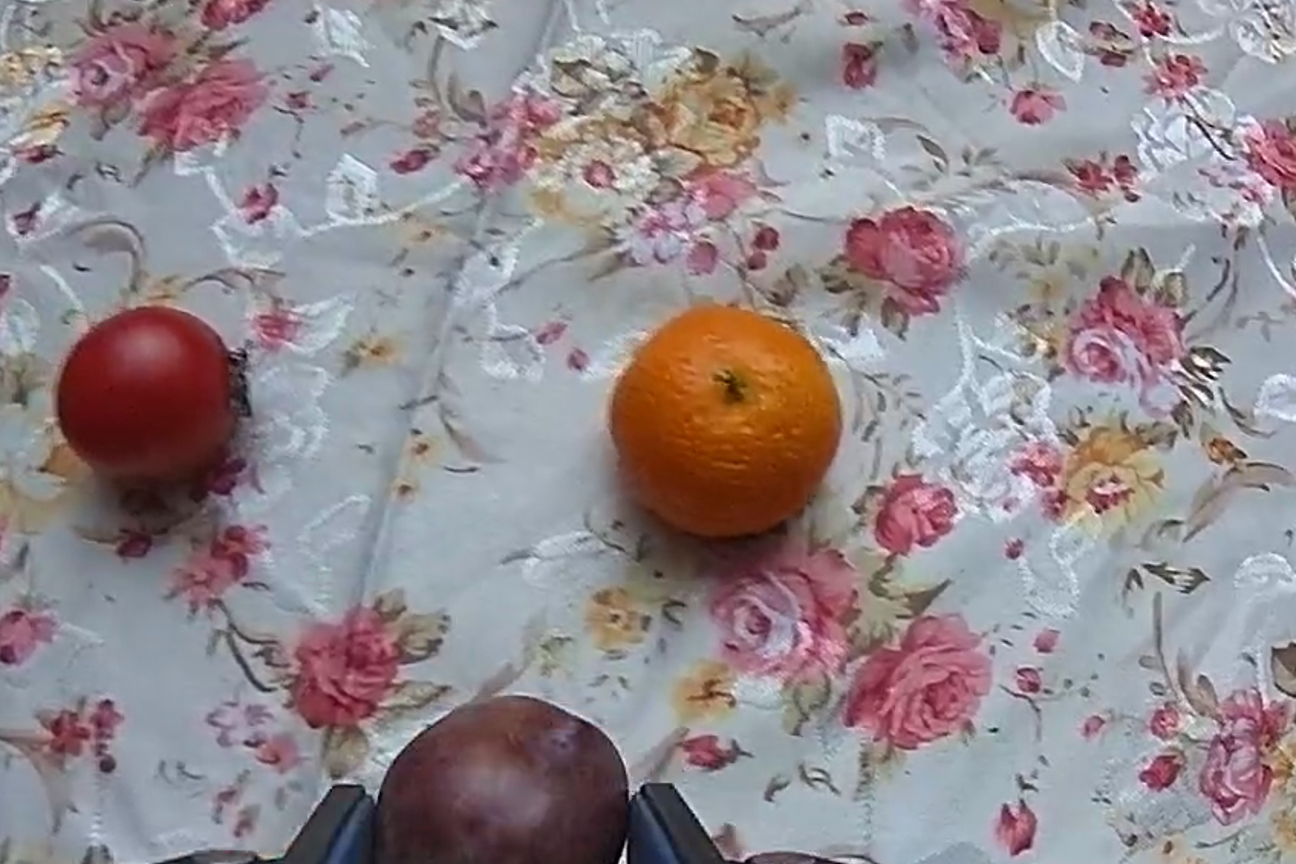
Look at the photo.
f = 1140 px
Q: From the tomato near (152, 387), which vertical direction in the image leads to the cloth near (1214, 132)? Say up or down.
A: up
Q: The orange near (721, 416) is fixed in place; which horizontal direction should the tomato near (152, 387) be shifted to reach it?
A: right
Q: I need the cloth near (1214, 132) at the orange near (721, 416). Do I move it left or right in the picture?
A: left
Q: The orange near (721, 416) is the goal: which vertical direction on screen gets the cloth near (1214, 132) there?
A: down
Q: Is the orange near (721, 416) narrow enough to fit in the gripper, which opens to 3.3 inches? Write 1 for yes and 0 for no.
A: 1
